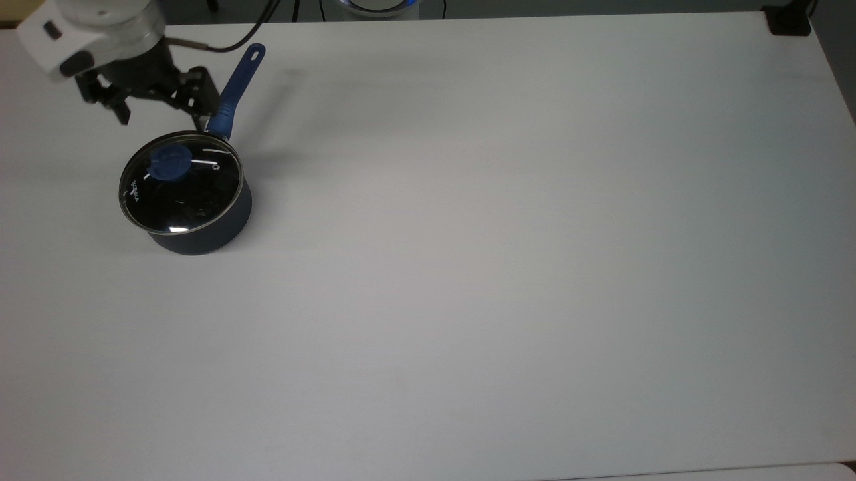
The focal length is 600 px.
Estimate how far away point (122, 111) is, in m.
0.727
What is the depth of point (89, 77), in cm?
66.2
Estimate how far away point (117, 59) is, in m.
0.595
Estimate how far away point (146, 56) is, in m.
0.602
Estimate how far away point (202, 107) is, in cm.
70.0
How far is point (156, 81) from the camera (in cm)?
63.6
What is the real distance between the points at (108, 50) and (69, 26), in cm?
3.5
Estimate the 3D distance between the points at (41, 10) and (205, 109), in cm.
18.8
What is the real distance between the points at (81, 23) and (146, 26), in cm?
5.4
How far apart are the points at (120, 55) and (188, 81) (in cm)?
9.7
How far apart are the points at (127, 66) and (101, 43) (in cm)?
4.9
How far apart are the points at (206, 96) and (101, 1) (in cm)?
17.0
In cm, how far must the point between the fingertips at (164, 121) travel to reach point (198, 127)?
4.9
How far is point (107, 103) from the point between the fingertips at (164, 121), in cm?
6.9
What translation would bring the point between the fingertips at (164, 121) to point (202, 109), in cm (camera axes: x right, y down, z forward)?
6.4, -0.7, -4.0
